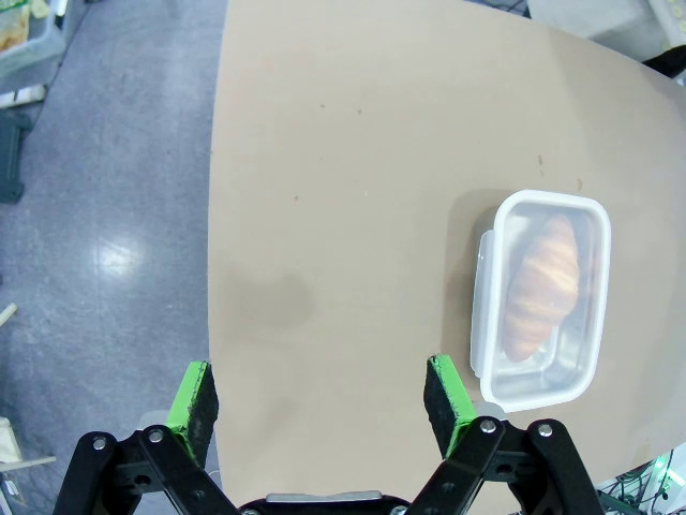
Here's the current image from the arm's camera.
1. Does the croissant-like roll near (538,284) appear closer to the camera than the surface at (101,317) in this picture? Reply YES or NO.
YES
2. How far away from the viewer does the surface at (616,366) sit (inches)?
Close to 14.9 inches.
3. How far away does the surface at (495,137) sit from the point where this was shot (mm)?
I'd estimate 338 millimeters.
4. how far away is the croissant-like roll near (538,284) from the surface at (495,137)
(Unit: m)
About 0.152 meters apart.
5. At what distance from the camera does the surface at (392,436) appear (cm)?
It's roughly 35.8 centimeters from the lens.
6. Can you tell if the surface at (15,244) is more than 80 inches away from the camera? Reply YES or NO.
NO
